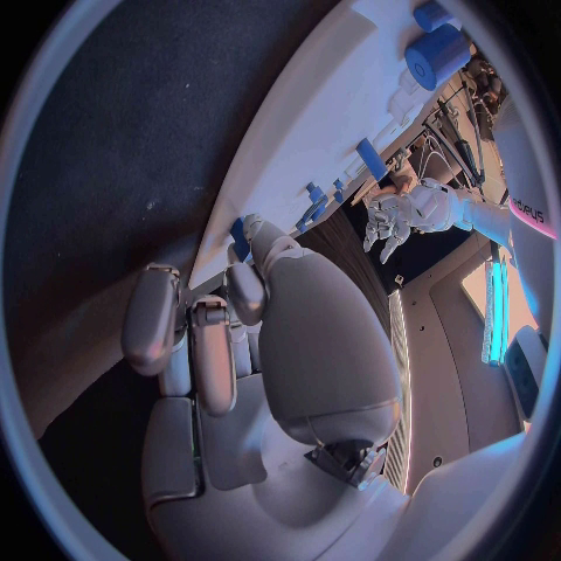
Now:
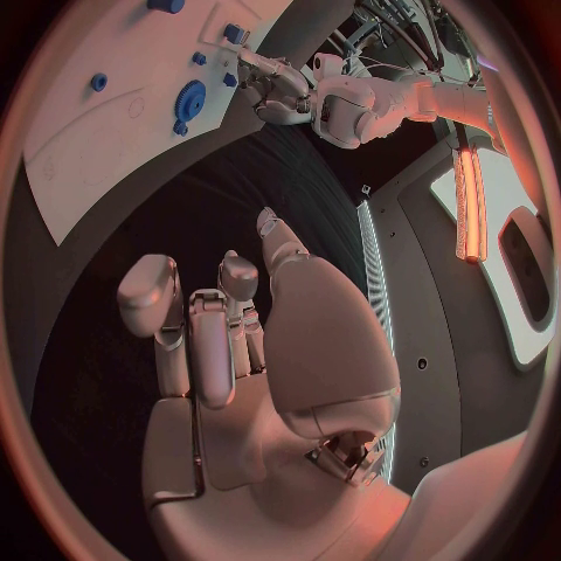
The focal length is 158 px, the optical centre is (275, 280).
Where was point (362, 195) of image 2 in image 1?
[395, 285]
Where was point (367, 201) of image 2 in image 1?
[399, 291]
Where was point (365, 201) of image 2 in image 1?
[397, 291]
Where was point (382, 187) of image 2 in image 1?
[415, 279]
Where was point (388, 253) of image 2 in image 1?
[416, 346]
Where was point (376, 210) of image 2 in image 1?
[408, 302]
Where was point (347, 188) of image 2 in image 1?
[382, 276]
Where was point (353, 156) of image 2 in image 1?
hidden
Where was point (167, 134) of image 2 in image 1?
[290, 228]
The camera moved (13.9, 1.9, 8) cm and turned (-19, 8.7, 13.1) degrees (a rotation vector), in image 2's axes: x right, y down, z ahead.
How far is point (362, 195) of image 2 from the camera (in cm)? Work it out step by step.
Same point in image 1: (395, 285)
Lens distortion: too large to triangulate
Estimated depth ≈ 268.5 cm
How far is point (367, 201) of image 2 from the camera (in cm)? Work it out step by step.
Same point in image 1: (399, 291)
Lens distortion: too large to triangulate
Estimated depth ≈ 269.9 cm
